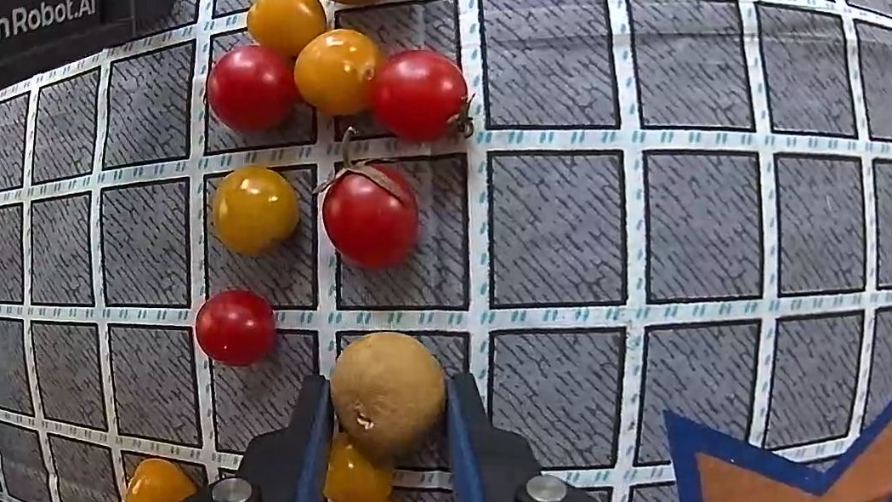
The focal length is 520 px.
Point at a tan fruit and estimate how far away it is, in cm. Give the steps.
Location: (386, 377)
Endpoints: (349, 344), (424, 437)
Apparent size = √((424 - 349)² + (437 - 344)²) = 119 px
True size ≈ 2.7 cm
Distance = focal length · true size / apparent size = 520 · 2.7 / 119 = 11.8 cm
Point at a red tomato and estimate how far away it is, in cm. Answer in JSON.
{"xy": [249, 88], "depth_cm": 11.8}
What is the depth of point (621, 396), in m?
0.12
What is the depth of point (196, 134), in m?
0.14
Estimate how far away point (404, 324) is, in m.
0.13
